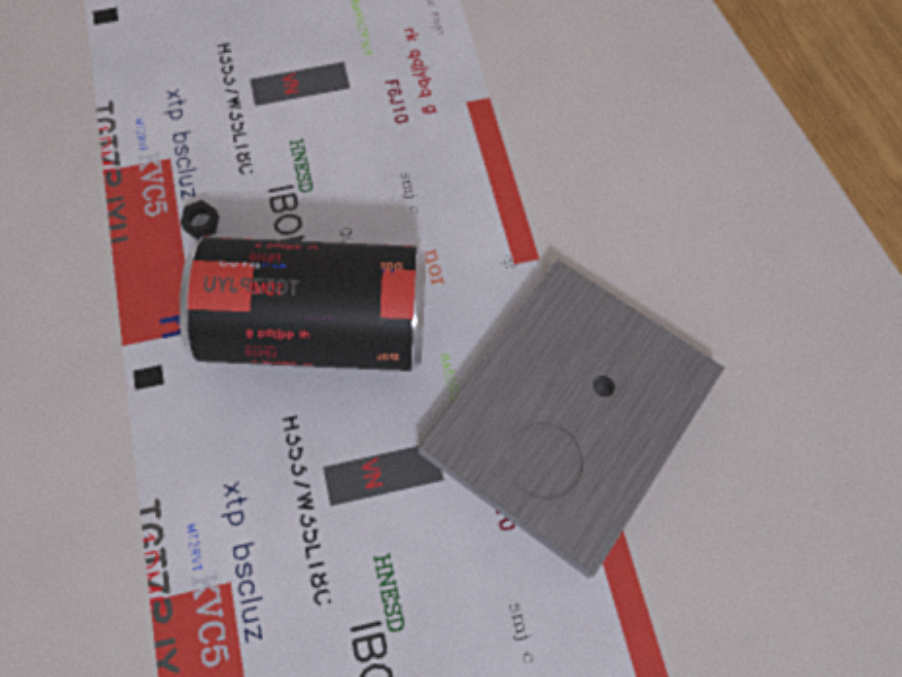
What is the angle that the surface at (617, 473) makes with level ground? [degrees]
About 0 deg.
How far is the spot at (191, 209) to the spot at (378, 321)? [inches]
About 5.9 in.
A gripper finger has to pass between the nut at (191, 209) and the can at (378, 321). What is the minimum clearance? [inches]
About 1.0 in.
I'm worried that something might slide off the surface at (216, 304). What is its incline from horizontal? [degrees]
About 25 deg.
